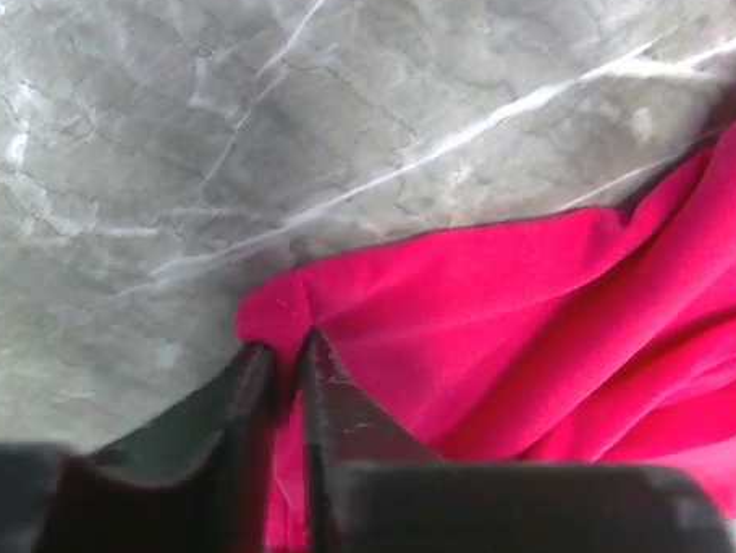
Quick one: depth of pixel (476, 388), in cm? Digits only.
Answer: 17.0
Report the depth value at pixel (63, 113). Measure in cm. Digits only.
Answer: 10.6
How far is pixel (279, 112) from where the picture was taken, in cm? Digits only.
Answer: 11.6
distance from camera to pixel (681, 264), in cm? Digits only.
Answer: 14.8
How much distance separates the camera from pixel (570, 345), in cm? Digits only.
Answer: 16.0
